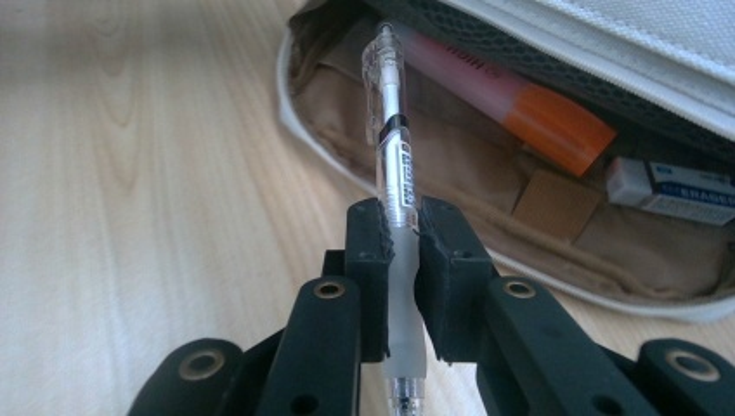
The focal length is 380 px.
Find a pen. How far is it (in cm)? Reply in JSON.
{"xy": [404, 364], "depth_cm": 7.8}
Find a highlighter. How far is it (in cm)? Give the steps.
Pixel: (545, 118)
Edges: (402, 24), (598, 155)
Apparent span = √((598 - 402)² + (155 - 24)²) = 236 px
Real span ≈ 10.6 cm
Depth = focal length · real span / apparent span = 380 · 10.6 / 236 = 17.1 cm
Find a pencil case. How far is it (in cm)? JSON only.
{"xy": [642, 66], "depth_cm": 9.9}
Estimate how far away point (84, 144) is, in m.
0.186
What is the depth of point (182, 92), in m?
0.200
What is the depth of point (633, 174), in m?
0.148
